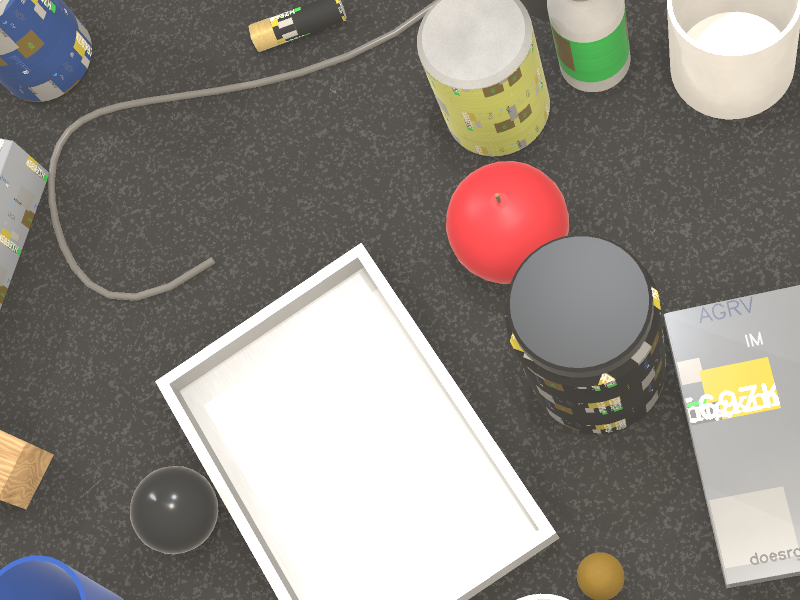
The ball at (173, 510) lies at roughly 84.8 centimeters from the camera.
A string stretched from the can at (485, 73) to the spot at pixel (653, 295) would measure 18.4 centimeters.
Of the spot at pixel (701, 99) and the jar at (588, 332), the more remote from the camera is the spot at pixel (701, 99).
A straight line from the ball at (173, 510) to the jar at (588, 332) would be 29.4 centimeters long.
